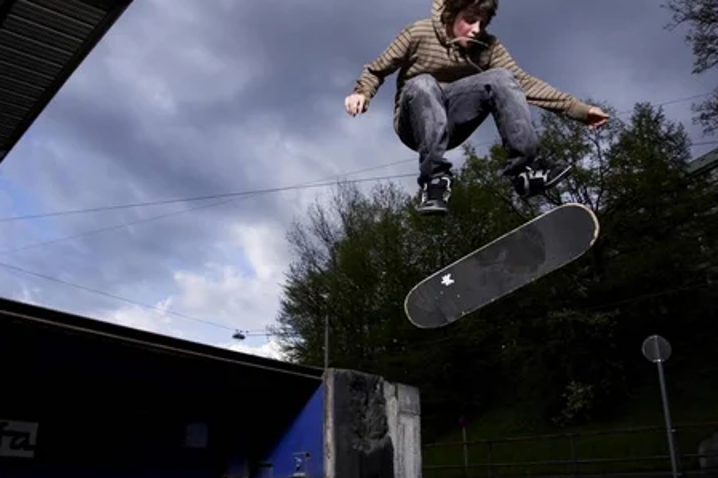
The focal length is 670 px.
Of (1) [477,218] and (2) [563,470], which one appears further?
(1) [477,218]

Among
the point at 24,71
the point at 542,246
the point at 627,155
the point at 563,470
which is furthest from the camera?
the point at 627,155

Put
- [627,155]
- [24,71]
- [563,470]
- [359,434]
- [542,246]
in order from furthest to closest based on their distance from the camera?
[627,155], [563,470], [24,71], [542,246], [359,434]

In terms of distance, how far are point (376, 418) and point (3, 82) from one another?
180 inches

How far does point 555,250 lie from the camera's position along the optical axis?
367 centimetres

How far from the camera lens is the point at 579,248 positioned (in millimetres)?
3495

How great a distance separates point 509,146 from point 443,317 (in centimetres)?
101

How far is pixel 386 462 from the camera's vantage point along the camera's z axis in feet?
10.6

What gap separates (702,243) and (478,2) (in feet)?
83.8

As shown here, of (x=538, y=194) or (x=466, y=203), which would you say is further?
(x=466, y=203)

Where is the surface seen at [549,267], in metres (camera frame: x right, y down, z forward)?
(1.01, 0.15, 3.61)

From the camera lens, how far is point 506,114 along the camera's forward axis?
3632mm

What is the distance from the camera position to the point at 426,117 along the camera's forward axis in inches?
143

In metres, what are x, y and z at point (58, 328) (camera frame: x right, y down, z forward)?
(-1.08, 0.32, 2.39)

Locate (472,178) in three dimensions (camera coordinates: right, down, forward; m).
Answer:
(4.54, -2.44, 27.00)

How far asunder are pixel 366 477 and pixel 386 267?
30.1 meters

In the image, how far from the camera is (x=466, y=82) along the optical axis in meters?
3.79

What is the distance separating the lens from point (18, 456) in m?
2.56

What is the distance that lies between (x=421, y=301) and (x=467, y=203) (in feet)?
68.6

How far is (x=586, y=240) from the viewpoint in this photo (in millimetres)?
3485

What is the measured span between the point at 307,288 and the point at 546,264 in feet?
108

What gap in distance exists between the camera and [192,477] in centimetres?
310

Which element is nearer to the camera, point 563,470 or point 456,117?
point 456,117
